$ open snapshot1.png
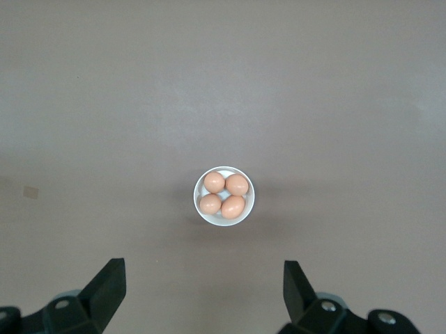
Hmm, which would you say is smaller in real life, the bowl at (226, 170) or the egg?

the egg

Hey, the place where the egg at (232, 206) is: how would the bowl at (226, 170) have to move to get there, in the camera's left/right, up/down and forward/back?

right by 1.2 centimetres, down by 7.1 centimetres, back by 2.4 centimetres

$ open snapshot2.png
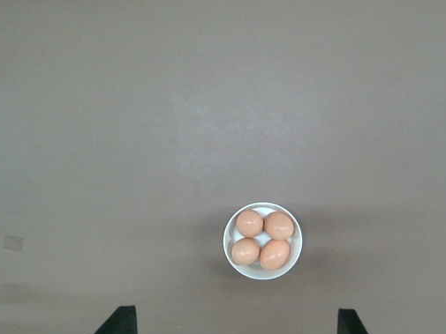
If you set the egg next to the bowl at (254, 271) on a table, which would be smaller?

the egg

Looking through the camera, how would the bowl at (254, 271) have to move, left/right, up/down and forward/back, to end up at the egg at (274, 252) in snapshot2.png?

right by 3.2 centimetres, up by 3.2 centimetres, back by 1.2 centimetres

